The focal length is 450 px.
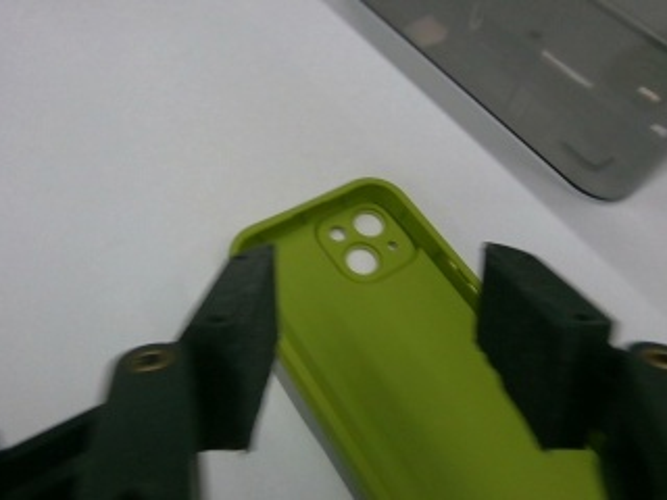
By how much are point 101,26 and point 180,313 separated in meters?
0.18

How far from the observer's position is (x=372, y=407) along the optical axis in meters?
0.15

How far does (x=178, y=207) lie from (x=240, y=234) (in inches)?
1.21

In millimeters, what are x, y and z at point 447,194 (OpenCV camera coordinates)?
(51, -25, 204)

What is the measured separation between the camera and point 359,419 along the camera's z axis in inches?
5.75

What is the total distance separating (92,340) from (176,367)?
0.343 feet

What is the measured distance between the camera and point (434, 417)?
0.15 meters

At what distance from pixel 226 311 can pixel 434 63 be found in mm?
224

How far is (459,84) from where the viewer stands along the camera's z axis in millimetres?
246

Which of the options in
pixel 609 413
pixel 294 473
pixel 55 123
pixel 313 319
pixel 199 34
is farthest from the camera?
pixel 199 34

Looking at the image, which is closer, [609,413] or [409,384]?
[609,413]

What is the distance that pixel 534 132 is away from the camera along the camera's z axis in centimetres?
22.6

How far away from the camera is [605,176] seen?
210 mm

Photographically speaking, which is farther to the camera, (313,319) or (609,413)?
(313,319)

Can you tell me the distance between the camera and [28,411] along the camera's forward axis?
13.8cm

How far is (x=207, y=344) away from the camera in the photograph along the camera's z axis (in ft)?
0.23

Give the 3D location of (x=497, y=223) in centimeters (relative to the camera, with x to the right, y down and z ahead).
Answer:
(7.2, -1.1, 19.8)

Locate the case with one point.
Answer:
(390,344)
